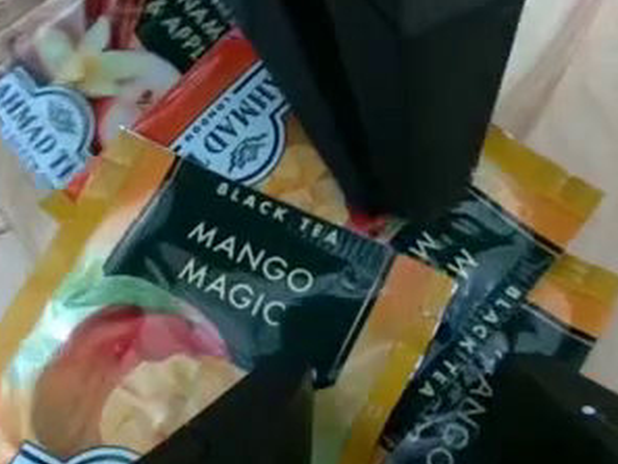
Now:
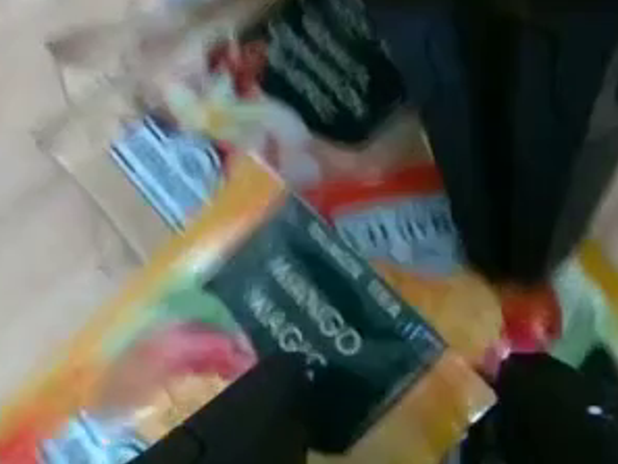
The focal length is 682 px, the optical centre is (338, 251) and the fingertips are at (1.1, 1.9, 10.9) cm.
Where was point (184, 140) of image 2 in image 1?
[55, 90]
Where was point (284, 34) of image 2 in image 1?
out of view
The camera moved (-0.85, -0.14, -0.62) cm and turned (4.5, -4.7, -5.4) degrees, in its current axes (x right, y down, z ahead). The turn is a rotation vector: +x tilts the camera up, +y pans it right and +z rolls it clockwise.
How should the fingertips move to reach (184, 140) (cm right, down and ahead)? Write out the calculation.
Same point in image 1: (55, 90)
Lens distortion: small
Without the rotation = (55, 90) rotated by (-4.5, 4.7, 5.4) degrees = (135, 127)
Disparity in x = 135 - 184 = -49 px
Pixels from centre = 135 - 338 = -203 px
Depth = (focal length × move right - pixels from centre × move ahead) / disparity = (682 × (-0.85) - (-203) × (-0.62)) / (-49) = (-579.7 - 125.86) / (-49) = -705.56 / (-49) = 14.4 cm
Right of the camera = (x - centre x) × depth / focal length = (184 - 338) × 14.4 / 682 = -3.3 cm
Down from the camera = (y - centre y) × depth / focal length = (140 - 251) × 14.4 / 682 = -2.3 cm
Offset = (right, down, depth) - fingertips = (-3.3, -2.3, 14.4) - (1.1, 1.9, 10.9) = (-4.4, -4.2, 3.5) cm
Is that point where the fingertips would close? no
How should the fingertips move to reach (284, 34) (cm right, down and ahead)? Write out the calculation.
Same point in image 1: out of view, so can't triangulate
Depth ≈ 16.1 cm
Right of the camera = (x - centre x) × depth / focal length = (284 - 338) × 16.1 / 682 = -1.3 cm
Down from the camera = (y - centre y) × depth / focal length = (34 - 251) × 16.1 / 682 = -5.1 cm
Offset = (right, down, depth) - fingertips = (-1.3, -5.1, 16.1) - (1.1, 1.9, 10.9) = (-2.4, -7.0, 5.2) cm
Is that point where the fingertips would close? no
